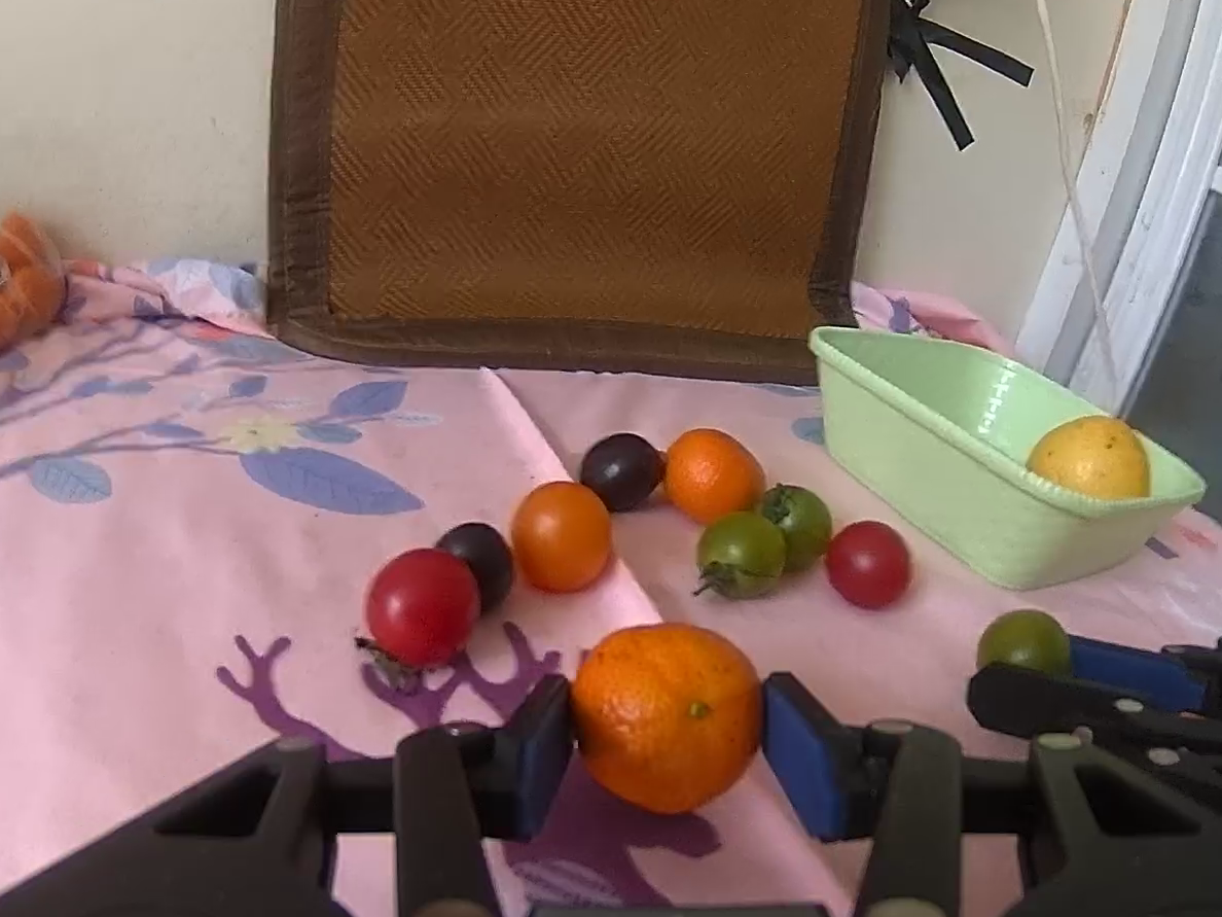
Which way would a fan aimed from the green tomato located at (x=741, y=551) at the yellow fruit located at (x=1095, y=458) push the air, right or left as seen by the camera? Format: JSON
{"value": "right"}
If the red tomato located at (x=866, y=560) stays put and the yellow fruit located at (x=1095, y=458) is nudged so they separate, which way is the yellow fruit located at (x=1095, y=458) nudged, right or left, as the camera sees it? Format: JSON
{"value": "right"}
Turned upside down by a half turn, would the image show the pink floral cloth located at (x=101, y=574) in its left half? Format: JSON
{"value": "no"}
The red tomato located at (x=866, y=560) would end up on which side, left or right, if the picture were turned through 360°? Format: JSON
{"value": "right"}
